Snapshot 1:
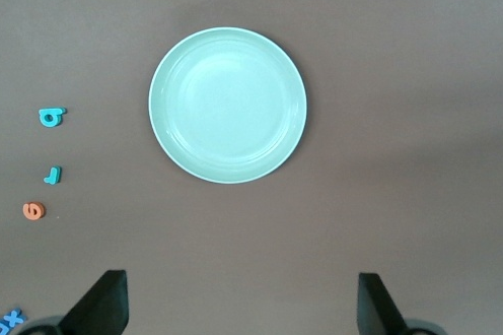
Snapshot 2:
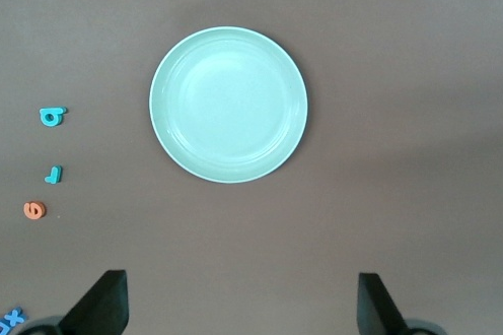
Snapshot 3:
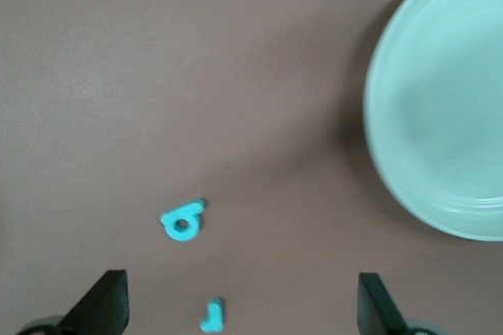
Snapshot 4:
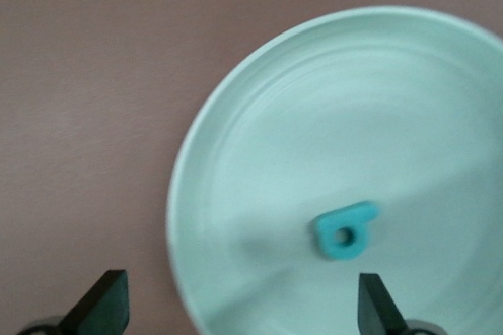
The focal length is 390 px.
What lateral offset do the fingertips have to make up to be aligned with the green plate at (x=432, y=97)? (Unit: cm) right 9.3 cm
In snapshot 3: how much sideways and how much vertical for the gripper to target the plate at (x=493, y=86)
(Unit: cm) right 16.5 cm, then up 8.3 cm
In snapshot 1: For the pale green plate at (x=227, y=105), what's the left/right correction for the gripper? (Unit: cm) left 4.4 cm
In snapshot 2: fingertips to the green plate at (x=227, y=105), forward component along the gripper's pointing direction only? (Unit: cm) ~36.0 cm
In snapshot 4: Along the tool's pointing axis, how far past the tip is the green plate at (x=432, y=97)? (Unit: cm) ~4.5 cm
